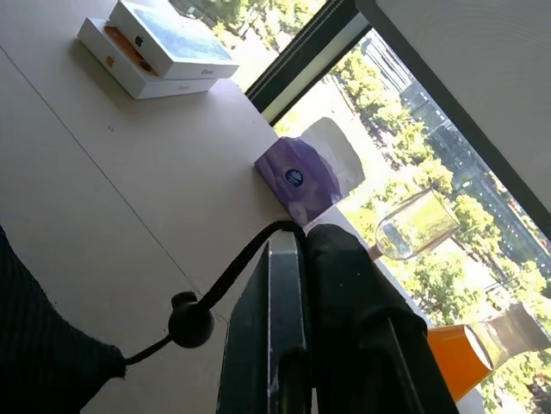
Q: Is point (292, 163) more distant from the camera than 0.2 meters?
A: Yep
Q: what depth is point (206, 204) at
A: 35.0 centimeters
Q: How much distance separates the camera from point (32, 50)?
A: 29.7 centimeters
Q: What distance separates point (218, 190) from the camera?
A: 38.1 centimeters
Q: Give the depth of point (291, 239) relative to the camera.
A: 8.3 centimeters
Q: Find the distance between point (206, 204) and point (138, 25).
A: 20.2 centimeters
